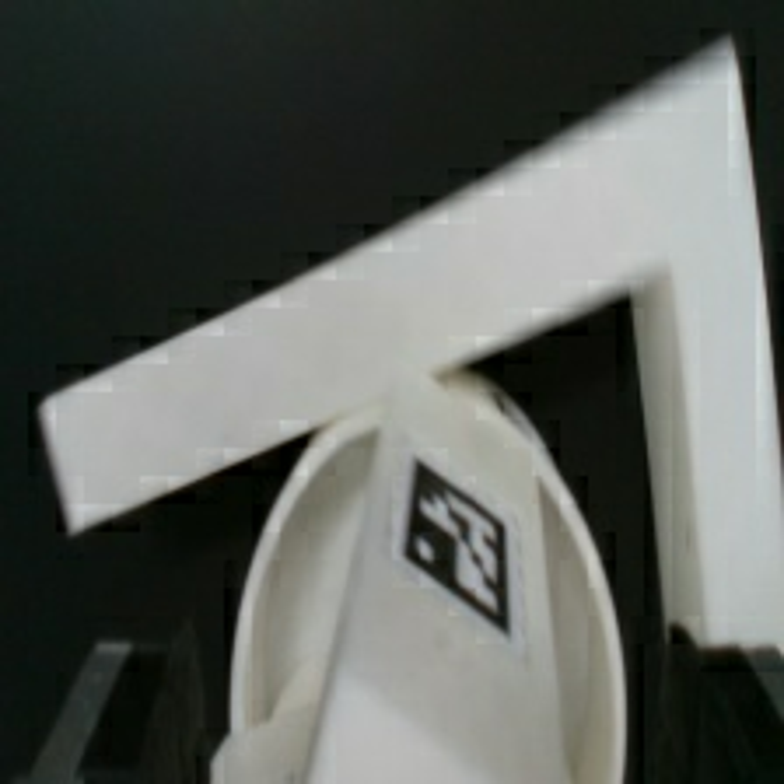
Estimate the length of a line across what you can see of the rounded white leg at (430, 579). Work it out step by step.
Physical size ≈ 8.8 cm
Edge pixels: (250, 579), (603, 579)
Size in pixels = 603 − 250 = 353 px
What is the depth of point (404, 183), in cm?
16.0
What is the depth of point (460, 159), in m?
0.16
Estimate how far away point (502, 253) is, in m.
0.13
